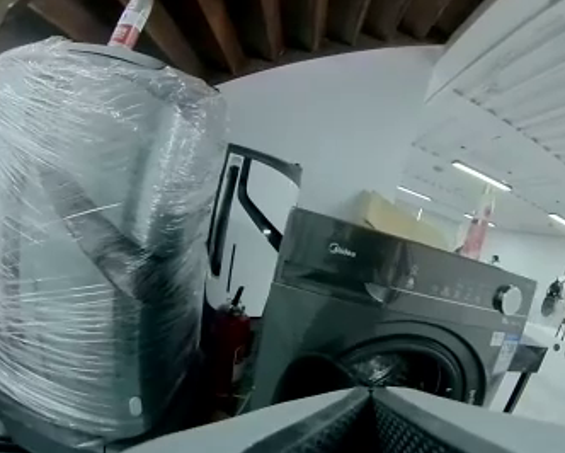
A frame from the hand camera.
### Need to know if the spot at pixel (555, 246) is further from the camera than the spot at pixel (475, 111). True or false?
true

### Quick one: depth of the spot at pixel (371, 155)?
About 1.81 m from the camera.

### Pick the nearer of the spot at pixel (286, 109) and the spot at pixel (385, 416).
The spot at pixel (385, 416) is nearer the lens.

### How far does the spot at pixel (455, 67) lie from the point of view of this shot?
Approximately 1.64 m.

### What's the camera depth reading for the spot at pixel (302, 229)?
Close to 0.45 m.

### Let me check the distance from the spot at pixel (371, 155) to the spot at pixel (555, 246).
I get 5.75 m.

### Taking depth into account, what's the distance between the spot at pixel (286, 109) and the spot at pixel (455, 67)?
Best guess: 1.41 m.

### What's the 3D distance the spot at pixel (385, 416) to the spot at pixel (475, 111)?
It's about 3.42 m.

